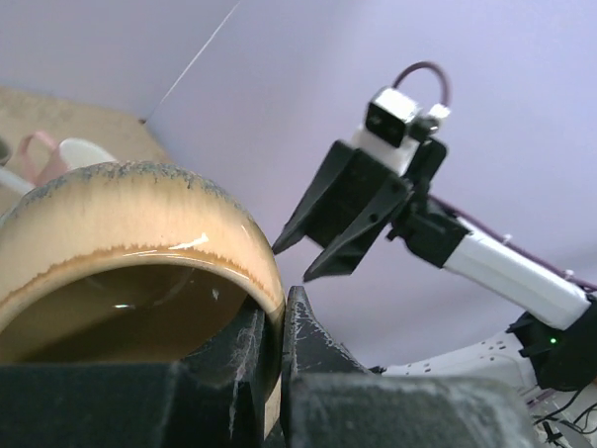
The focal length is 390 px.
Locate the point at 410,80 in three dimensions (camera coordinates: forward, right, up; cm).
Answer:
(77.6, 22.7, 29.0)

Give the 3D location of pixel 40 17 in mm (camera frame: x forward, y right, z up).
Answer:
(603, -405, 323)

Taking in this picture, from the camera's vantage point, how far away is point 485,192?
0.749 metres

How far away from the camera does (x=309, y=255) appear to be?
88.1 cm

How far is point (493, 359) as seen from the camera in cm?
51.0

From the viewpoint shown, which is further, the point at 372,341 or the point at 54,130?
the point at 372,341

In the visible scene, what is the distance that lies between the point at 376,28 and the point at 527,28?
278 mm

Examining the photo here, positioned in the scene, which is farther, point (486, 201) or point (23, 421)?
point (486, 201)

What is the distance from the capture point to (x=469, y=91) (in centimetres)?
74.0

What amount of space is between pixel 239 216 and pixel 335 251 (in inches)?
8.30

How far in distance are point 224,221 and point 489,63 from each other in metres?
0.783

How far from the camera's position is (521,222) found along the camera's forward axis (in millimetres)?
734

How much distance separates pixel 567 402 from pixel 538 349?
0.373 m

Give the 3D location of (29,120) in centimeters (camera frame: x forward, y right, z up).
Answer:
(63.3, -44.4, 17.1)

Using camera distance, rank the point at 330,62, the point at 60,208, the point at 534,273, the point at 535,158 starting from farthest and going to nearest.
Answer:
1. the point at 330,62
2. the point at 535,158
3. the point at 534,273
4. the point at 60,208

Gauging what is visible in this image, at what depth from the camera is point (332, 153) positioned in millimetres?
356

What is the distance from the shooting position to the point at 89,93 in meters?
0.789

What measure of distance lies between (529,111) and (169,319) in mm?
775

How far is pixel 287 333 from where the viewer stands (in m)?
0.097

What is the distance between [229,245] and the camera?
0.106m

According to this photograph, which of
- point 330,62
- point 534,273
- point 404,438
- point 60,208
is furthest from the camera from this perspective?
point 330,62

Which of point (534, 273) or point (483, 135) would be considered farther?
point (483, 135)

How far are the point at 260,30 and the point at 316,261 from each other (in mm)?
737
